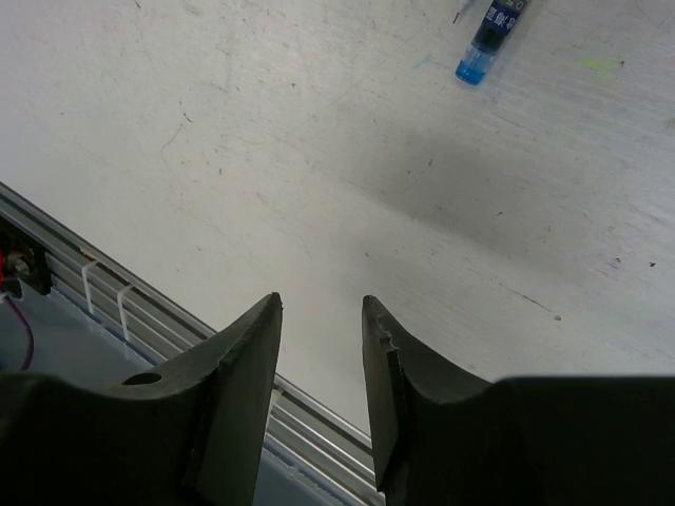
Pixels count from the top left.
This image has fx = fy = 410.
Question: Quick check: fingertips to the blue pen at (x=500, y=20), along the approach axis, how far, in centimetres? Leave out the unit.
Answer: 5.9

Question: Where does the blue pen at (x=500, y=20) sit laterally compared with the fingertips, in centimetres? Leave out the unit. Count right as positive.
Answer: 5.7

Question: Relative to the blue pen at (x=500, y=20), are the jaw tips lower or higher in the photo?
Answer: lower

